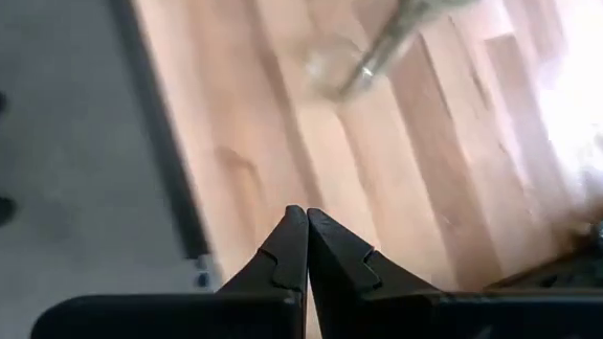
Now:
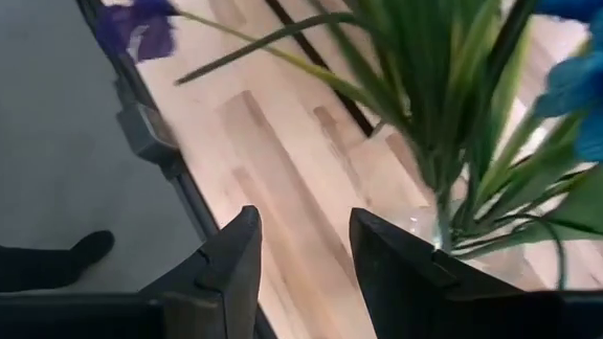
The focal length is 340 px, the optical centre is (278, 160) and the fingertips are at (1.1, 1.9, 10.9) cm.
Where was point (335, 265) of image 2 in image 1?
[260, 73]
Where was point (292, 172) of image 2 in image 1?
out of view
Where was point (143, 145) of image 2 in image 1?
out of view
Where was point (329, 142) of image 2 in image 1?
out of view
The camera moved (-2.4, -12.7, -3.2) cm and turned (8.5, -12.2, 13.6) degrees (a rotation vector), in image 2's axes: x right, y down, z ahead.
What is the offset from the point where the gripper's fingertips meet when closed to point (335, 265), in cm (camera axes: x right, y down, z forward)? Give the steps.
Match in image 1: (260, 73)
Lens distortion: small
Without the rotation = (260, 73) rotated by (-8.5, 12.2, -13.6) degrees = (318, 123)
Shift in y = 123 - 265 = -142 px
Pixels from centre = 123 - 160 = -37 px
Depth = (focal length * move down - pixels from centre * move ahead) / shift = (340 * (-12.7) - (-37) * (-3.2)) / (-142) = (-4318 - 118.4) / (-142) = -4436.4 / (-142) = 31.2 cm
Right of the camera = (x - centre x) * depth / focal length = (335 - 278) * 31.2 / 340 = 5.2 cm
Down from the camera = (y - centre y) * depth / focal length = (265 - 160) * 31.2 / 340 = 9.6 cm
Offset = (right, down, depth) - fingertips = (5.2, 9.6, 31.2) - (1.1, 1.9, 10.9) = (4.1, 7.7, 20.3) cm
Is that point where the fingertips would close? no
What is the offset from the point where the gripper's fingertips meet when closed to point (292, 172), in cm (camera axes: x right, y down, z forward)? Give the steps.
Match in image 1: out of view, so can't triangulate
Depth by eye: about 34.1 cm
Right of the camera = (x - centre x) * depth / focal length = (292 - 278) * 34.1 / 340 = 1.4 cm
Down from the camera = (y - centre y) * depth / focal length = (172 - 160) * 34.1 / 340 = 1.2 cm
Offset = (right, down, depth) - fingertips = (1.4, 1.2, 34.1) - (1.1, 1.9, 10.9) = (0.3, -0.7, 23.2) cm
Is that point where the fingertips would close? no
